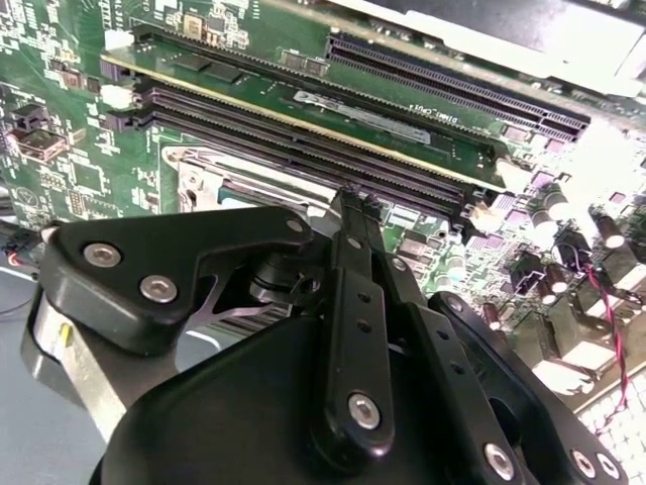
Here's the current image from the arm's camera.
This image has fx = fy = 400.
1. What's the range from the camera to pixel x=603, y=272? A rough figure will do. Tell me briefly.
I'd estimate 17 cm.
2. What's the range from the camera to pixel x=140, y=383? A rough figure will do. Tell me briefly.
I'd estimate 7 cm.
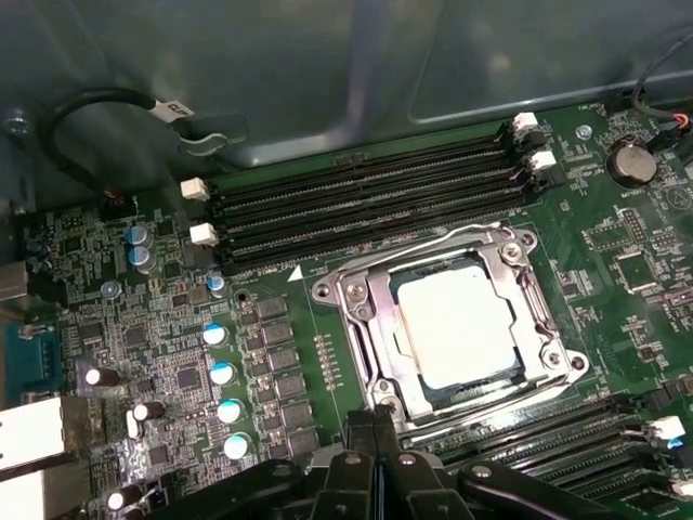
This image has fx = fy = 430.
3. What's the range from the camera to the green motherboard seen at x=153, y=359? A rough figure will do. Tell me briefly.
I'd estimate 16 cm.
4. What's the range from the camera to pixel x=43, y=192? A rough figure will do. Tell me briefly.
I'd estimate 17 cm.
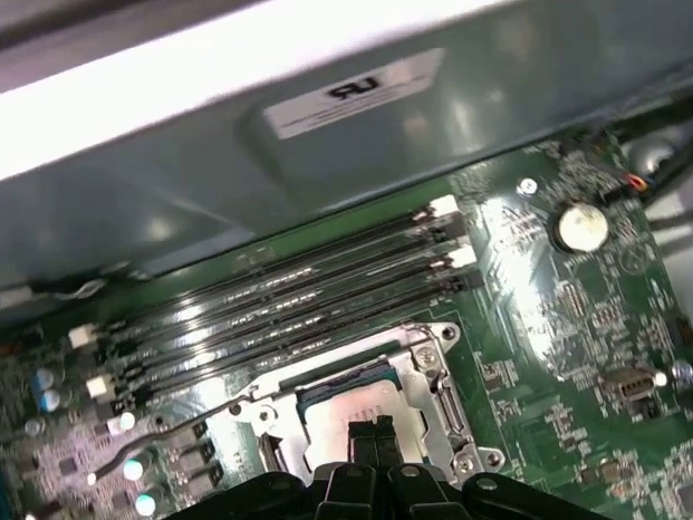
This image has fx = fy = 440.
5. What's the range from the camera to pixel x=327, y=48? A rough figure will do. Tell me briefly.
I'd estimate 6 cm.
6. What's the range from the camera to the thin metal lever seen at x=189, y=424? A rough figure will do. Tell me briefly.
I'd estimate 18 cm.
